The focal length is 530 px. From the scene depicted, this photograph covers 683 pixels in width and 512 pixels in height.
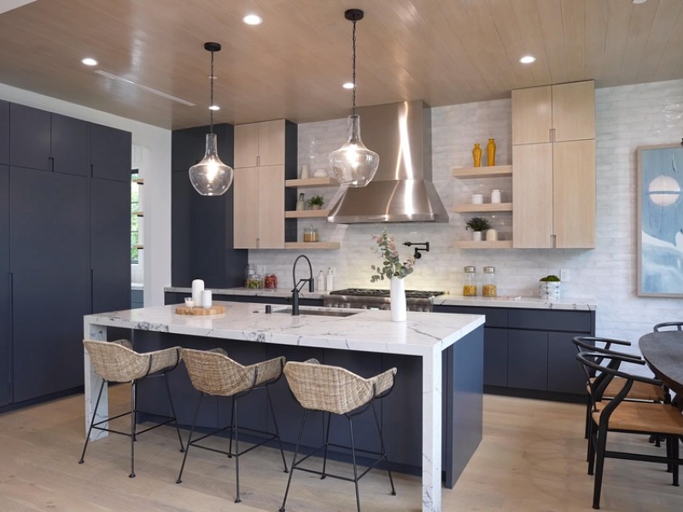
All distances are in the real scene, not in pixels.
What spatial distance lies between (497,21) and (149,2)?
2.25m

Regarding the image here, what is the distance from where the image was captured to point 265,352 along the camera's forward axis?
3.49m

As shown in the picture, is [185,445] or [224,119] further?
[224,119]

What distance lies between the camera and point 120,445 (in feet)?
12.0

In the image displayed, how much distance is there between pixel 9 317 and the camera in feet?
14.4

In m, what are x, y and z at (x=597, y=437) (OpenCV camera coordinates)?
(1.50, 1.06, 3.09)

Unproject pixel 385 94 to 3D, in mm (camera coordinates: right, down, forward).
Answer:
(431, -1586, 5184)

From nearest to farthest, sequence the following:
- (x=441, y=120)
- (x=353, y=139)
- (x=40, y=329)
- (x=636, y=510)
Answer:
(x=636, y=510) → (x=353, y=139) → (x=40, y=329) → (x=441, y=120)

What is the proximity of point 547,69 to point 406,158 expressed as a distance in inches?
62.1

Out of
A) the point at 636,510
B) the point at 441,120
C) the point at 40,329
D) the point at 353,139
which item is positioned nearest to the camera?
the point at 636,510

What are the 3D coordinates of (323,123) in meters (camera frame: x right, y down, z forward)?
(-0.21, -1.57, 6.24)

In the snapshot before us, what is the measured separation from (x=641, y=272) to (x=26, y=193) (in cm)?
546

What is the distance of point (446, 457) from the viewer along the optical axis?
297 cm

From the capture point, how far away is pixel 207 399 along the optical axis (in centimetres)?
375

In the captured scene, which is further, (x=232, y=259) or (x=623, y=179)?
(x=232, y=259)

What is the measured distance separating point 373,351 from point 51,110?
14.8 ft

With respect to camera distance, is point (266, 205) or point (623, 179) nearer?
point (623, 179)

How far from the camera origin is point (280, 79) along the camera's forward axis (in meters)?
4.73

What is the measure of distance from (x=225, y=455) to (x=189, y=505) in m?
0.69

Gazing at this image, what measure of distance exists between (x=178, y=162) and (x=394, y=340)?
15.8ft

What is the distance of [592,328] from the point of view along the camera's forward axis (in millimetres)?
4461

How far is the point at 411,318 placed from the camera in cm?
347

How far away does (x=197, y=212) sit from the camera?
21.2ft
